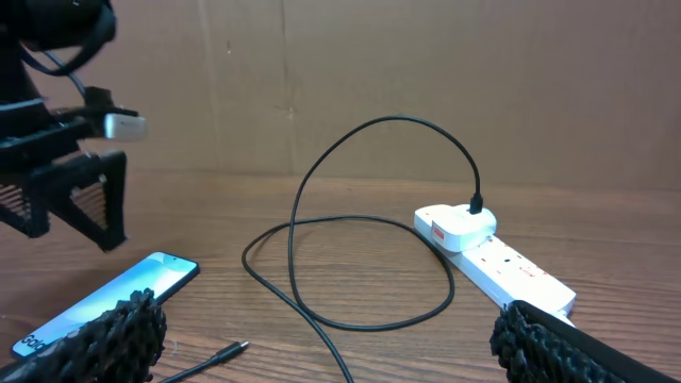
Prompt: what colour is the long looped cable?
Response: black

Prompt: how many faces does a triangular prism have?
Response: five faces

Prompt: Please estimate how far the spot at pixel 79,60 lies from the cardboard wall at pixel 426,75. Tell me briefly.
Response: Best guess: 45.3 cm.

Prompt: please estimate depth for the spot at pixel 34,329
Tell me briefly.
Response: Somewhere near 33.0 cm.

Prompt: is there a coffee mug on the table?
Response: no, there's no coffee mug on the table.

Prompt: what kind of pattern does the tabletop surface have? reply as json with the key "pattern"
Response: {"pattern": "wood grain"}

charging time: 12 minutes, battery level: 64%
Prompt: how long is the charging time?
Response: 12 minutes

